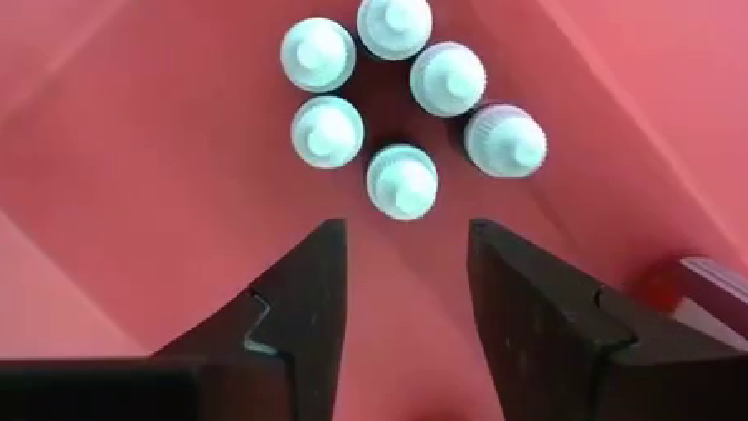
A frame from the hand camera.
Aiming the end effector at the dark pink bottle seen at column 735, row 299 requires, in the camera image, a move down.
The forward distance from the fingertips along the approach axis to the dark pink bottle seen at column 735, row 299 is 24 mm.
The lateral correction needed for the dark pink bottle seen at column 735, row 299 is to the right.
